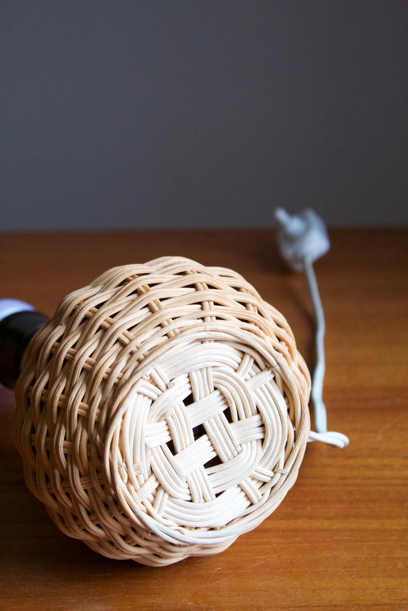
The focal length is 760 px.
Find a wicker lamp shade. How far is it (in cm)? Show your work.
Location: (162, 411)
Edge pixels: (96, 550), (228, 269)
Size in the image = √((228 − 96)² + (550 − 269)²) = 310 px
Real size ≈ 17.0 cm
Depth = focal length × real size ÷ size in the image = 760 × 17.0 ÷ 310 = 41.7 cm
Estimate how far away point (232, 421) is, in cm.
42.2
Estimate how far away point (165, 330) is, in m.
0.404
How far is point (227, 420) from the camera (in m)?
0.418
